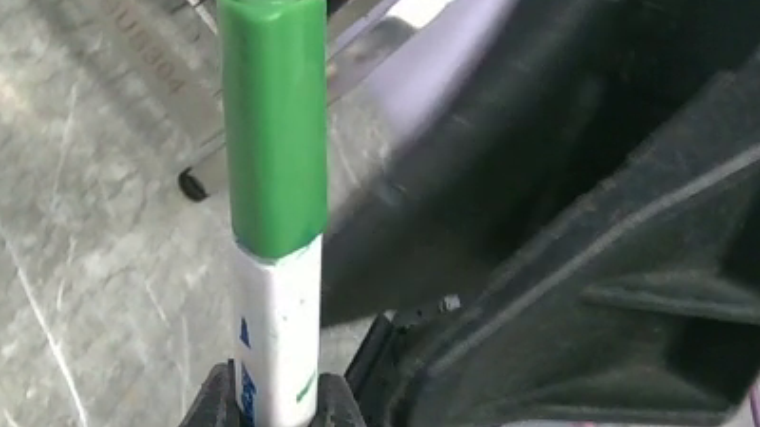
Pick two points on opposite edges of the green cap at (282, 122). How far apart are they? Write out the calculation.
True span ≈ 1.2 cm
Opposite edges: (225, 122), (325, 122)
Apparent span = 325 - 225 = 100 px
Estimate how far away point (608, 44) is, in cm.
14.2
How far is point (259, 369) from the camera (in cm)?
10.6
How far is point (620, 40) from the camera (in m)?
0.143
